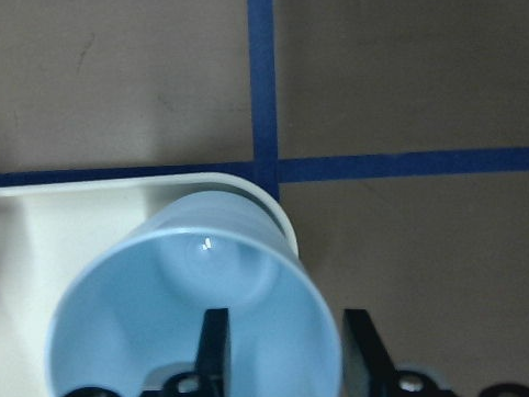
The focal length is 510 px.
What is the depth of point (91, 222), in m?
0.210
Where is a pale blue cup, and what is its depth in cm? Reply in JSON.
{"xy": [211, 250], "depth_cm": 21.2}
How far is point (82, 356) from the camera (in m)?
0.150
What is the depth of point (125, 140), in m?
0.206
